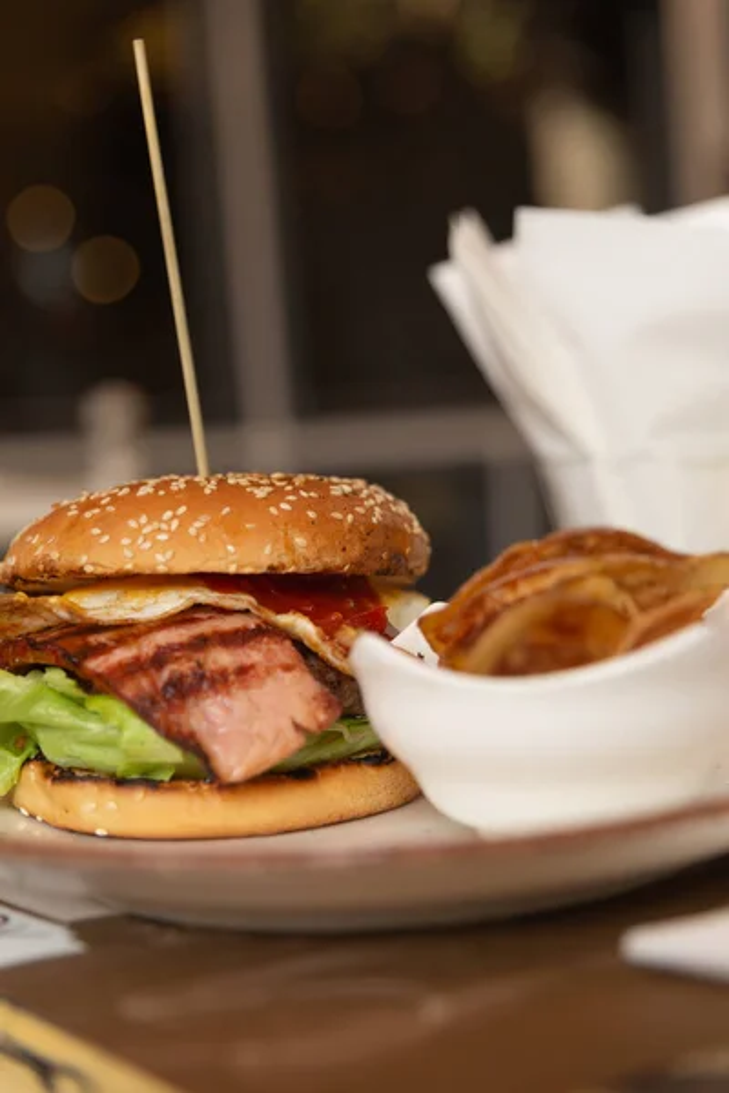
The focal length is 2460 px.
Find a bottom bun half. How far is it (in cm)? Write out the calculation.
Location: (214, 800)
Endpoints: (13, 804), (418, 793)
Size in pixels = √((418 − 13)² + (804 − 793)²) = 405 px
True size ≈ 10.7 cm
Depth = focal length × true size / size in pixels = 2460 × 10.7 / 405 = 65.0 cm
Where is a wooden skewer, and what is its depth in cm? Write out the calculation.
Location: (170, 257)
Endpoints: (137, 39), (203, 472)
Size in pixels = √((203 − 137)² + (472 − 39)²) = 438 px
True size ≈ 12.6 cm
Depth = focal length × true size / size in pixels = 2460 × 12.6 / 438 = 70.8 cm
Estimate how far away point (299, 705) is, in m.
0.65
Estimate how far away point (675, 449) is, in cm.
77.6
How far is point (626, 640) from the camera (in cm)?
55.5
